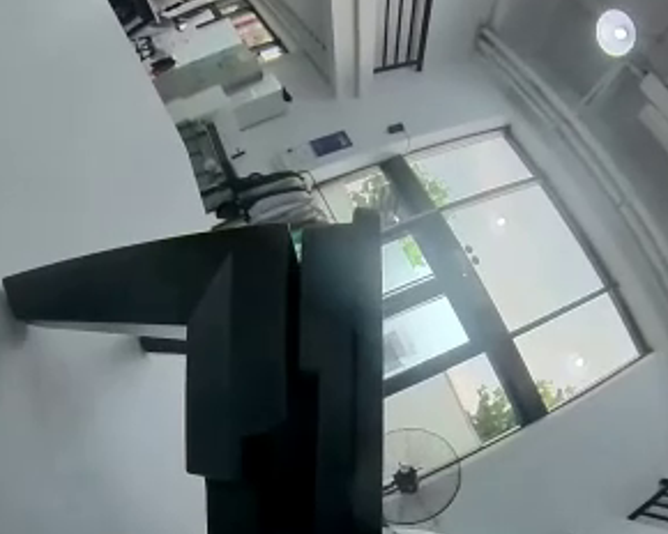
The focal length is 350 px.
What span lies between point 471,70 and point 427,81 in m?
0.838

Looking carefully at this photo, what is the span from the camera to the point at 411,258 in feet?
12.725

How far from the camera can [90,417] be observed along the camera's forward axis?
5.08 inches

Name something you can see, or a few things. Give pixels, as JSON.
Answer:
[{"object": "black handset", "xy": [286, 392]}]

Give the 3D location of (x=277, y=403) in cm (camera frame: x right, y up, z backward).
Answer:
(-1.7, -3.9, -9.3)

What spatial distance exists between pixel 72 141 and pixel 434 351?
3.518 meters

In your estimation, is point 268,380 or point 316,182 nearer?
point 268,380

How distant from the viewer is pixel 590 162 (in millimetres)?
3748

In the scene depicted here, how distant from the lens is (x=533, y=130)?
4449 millimetres

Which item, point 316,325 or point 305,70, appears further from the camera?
point 305,70

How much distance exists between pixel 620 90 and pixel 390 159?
121.27 inches

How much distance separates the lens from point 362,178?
435.5 cm

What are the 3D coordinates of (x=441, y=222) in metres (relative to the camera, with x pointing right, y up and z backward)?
(1.227, 0.548, -4.024)

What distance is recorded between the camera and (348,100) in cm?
459.2

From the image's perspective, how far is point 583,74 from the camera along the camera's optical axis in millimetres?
4124

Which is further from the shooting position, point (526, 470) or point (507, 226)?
point (507, 226)

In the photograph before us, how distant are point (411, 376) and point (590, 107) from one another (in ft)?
13.791

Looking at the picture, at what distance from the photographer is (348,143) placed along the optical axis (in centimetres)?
423.6
